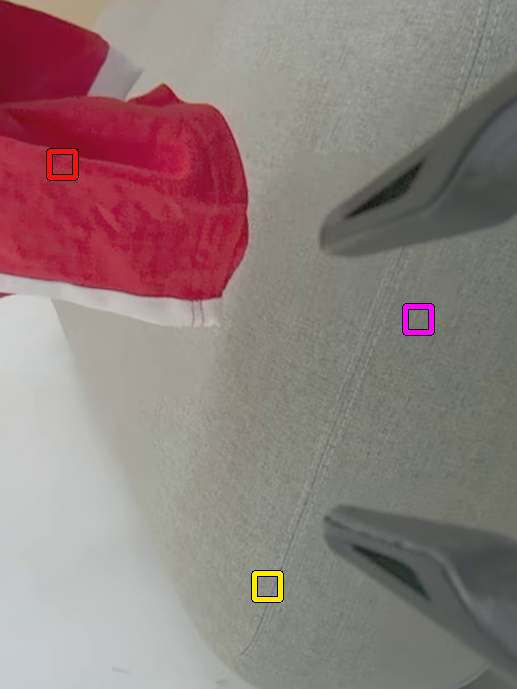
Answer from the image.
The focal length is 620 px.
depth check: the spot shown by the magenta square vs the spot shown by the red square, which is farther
the spot shown by the magenta square
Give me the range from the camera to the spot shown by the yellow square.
41.1 cm
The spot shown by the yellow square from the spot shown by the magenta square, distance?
20.8 cm
